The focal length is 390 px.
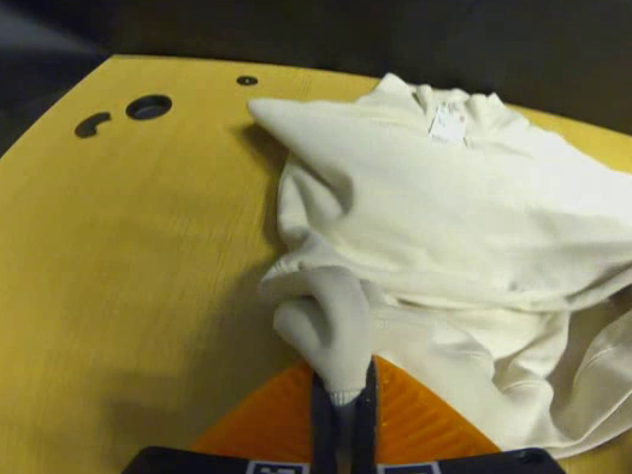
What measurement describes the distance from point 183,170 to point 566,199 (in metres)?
0.335

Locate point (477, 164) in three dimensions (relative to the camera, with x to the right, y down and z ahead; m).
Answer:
(0.129, -0.065, 0.284)

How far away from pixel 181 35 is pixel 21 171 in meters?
0.276

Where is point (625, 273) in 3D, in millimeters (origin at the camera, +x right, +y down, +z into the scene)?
(248, 43, 239)

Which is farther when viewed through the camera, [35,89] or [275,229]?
[35,89]

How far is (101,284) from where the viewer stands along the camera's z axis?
0.250 meters

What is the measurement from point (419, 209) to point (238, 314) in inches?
5.73

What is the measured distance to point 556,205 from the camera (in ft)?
0.863

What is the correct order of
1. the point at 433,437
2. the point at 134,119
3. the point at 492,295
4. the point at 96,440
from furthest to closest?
1. the point at 134,119
2. the point at 492,295
3. the point at 96,440
4. the point at 433,437

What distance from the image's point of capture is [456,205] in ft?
0.857

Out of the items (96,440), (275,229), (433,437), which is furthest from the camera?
(275,229)

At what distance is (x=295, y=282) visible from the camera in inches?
6.08

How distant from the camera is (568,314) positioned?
0.244 meters

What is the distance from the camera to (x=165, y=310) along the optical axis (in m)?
0.244

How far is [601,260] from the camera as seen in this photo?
246mm

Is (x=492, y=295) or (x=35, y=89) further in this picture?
(x=35, y=89)

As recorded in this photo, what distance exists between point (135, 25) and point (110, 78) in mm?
88

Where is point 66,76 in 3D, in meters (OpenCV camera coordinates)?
(-0.385, -0.256, 0.444)

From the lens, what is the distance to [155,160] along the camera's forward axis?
33.5 cm

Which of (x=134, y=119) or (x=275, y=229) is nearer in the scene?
(x=275, y=229)

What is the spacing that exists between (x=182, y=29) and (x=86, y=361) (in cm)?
43.0

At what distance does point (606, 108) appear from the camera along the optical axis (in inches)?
16.48

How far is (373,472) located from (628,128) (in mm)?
660
